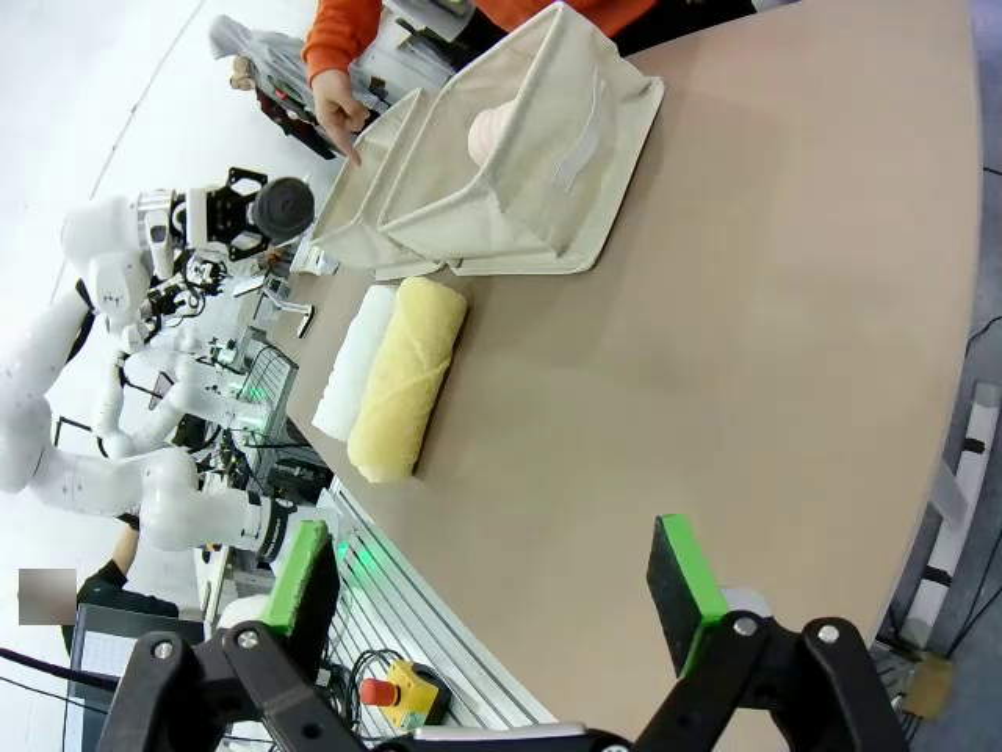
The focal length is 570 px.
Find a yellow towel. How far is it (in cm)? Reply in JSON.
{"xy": [415, 351], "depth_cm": 59.1}
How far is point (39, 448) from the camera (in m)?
0.691
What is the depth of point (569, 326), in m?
0.481
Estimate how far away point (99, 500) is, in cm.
80.4
